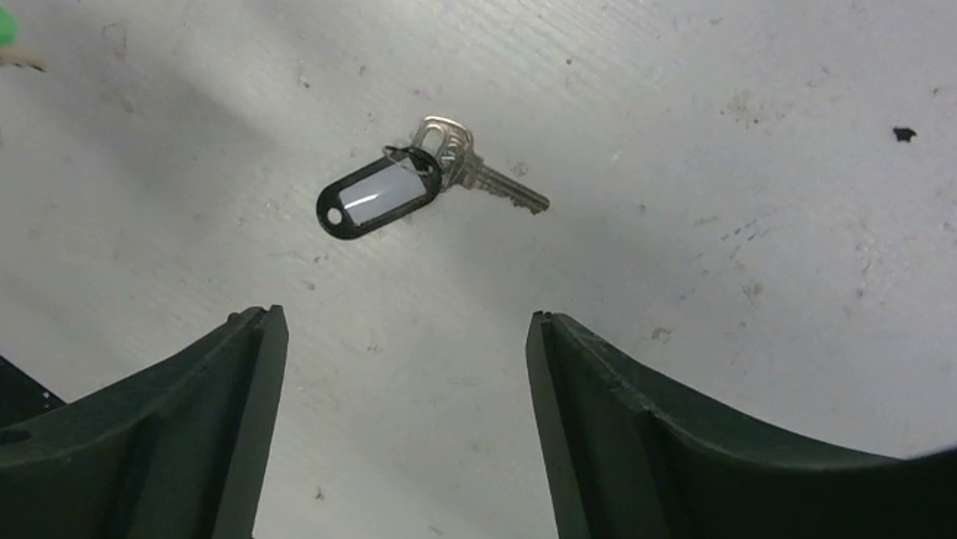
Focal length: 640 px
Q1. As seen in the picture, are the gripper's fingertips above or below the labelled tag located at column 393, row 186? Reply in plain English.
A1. In the picture, the gripper's fingertips are below the labelled tag located at column 393, row 186.

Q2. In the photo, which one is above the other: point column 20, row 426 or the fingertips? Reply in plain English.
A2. The fingertips appear above point column 20, row 426 in the photo.

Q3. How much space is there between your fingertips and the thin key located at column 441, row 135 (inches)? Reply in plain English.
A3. The thin key located at column 441, row 135 is 3.6 inches away.

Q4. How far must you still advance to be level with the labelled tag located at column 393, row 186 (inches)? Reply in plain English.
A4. About 3.2 inches.

